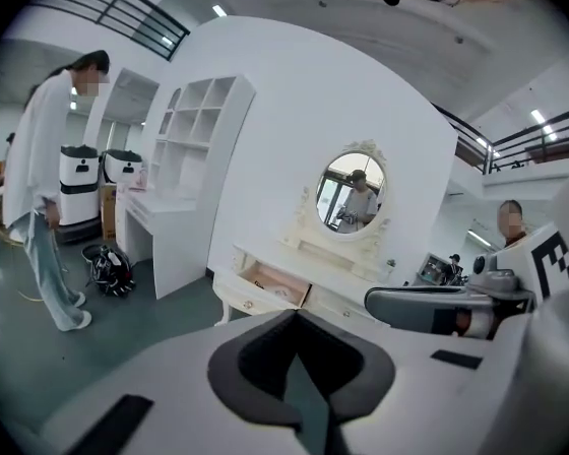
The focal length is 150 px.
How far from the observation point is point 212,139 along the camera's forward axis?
1.03 metres

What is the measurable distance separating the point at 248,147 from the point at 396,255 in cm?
140.7

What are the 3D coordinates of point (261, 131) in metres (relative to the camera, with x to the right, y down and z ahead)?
(-0.193, -0.790, 1.156)

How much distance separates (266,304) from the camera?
20.61 inches

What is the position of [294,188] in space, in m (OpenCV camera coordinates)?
(0.069, -0.287, 1.104)

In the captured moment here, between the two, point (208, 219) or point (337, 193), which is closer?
point (337, 193)

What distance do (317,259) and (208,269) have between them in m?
1.16

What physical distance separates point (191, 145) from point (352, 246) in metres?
1.58

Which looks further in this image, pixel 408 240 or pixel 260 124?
pixel 260 124

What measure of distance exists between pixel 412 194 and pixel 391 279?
23.84 inches

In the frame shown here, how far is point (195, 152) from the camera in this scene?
1.42 metres

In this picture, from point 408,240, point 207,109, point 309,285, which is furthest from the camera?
point 207,109

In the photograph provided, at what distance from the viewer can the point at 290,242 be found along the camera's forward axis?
100.0 centimetres

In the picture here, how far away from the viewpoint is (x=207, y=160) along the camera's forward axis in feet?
3.52

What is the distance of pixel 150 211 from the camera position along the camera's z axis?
0.83 m

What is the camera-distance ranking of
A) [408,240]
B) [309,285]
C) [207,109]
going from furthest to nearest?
[207,109] > [408,240] > [309,285]

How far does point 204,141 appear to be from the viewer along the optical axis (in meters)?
1.22

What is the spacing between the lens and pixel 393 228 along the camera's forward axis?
881 millimetres

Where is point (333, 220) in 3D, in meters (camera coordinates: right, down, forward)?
(0.338, -0.047, 1.021)

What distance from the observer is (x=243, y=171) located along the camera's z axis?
48.96 inches

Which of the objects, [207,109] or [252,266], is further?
[207,109]

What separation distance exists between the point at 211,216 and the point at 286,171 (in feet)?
2.54

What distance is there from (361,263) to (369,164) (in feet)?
2.16
